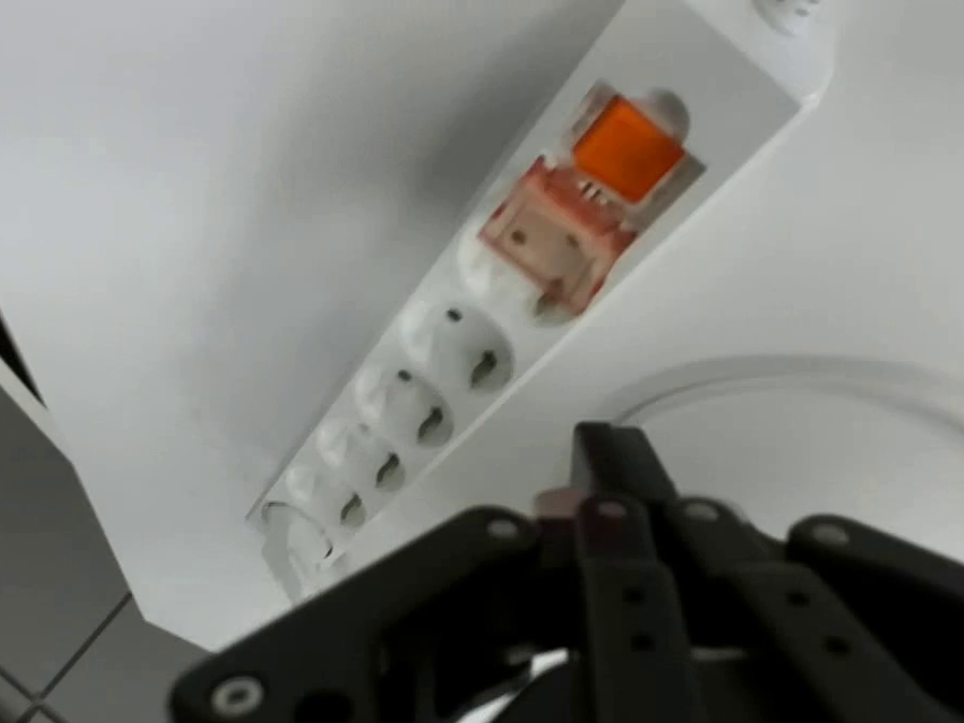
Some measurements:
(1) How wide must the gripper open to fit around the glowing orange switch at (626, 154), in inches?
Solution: approximately 0.8 inches
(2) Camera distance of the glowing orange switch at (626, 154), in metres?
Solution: approximately 0.190 metres
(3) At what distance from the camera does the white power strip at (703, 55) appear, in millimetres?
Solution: approximately 167 millimetres
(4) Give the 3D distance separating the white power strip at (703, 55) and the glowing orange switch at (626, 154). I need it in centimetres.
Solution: approximately 3.0 centimetres
